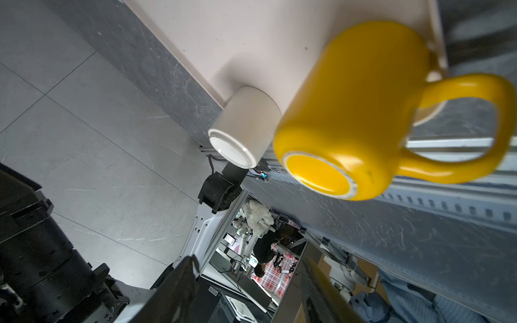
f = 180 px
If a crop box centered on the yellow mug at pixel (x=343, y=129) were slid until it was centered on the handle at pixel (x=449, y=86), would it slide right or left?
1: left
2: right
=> 2
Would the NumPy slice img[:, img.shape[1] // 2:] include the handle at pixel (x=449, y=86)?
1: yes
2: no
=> 1
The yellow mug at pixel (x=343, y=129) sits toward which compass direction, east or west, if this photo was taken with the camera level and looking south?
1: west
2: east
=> 1
